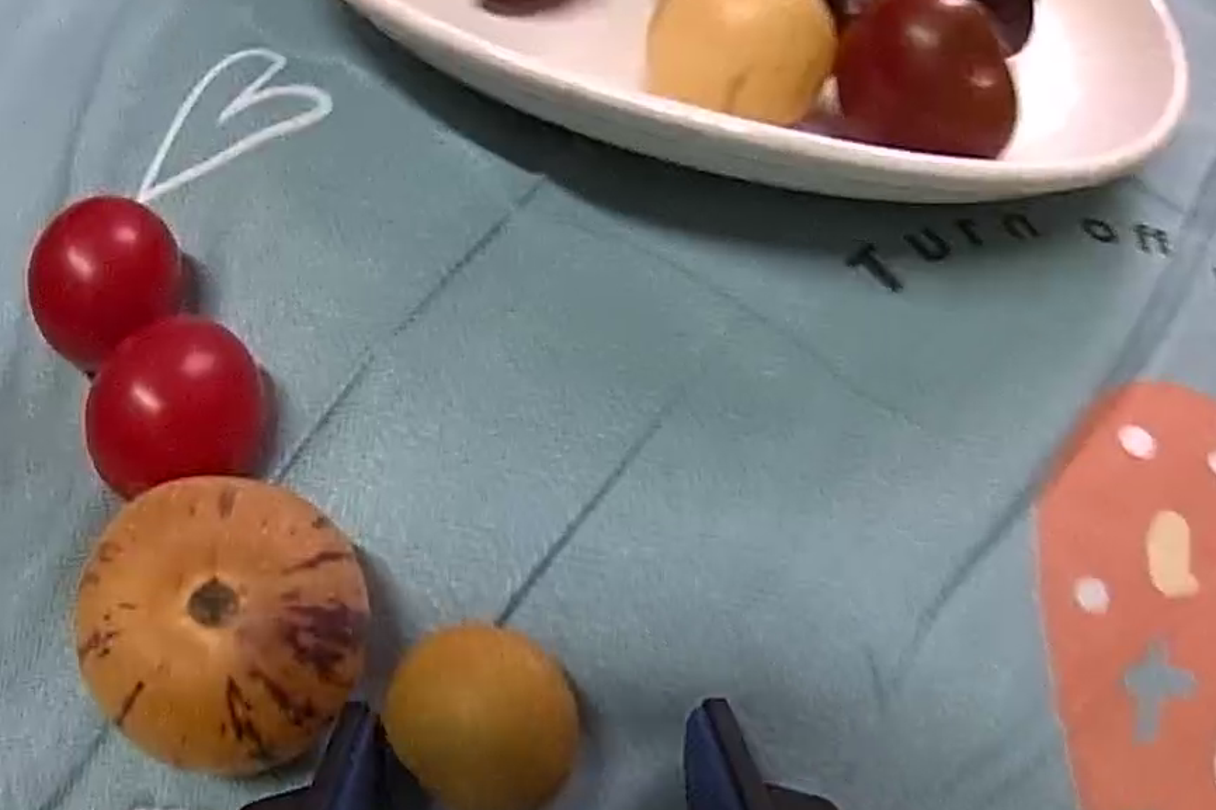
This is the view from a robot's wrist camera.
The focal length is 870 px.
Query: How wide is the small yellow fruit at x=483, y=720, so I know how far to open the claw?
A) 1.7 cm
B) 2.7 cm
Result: B)
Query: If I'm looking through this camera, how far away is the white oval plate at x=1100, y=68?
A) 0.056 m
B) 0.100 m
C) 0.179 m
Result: C)
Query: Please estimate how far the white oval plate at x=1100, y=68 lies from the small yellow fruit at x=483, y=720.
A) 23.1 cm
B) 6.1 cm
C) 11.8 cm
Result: A)
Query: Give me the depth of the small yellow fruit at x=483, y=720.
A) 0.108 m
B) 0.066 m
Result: A)
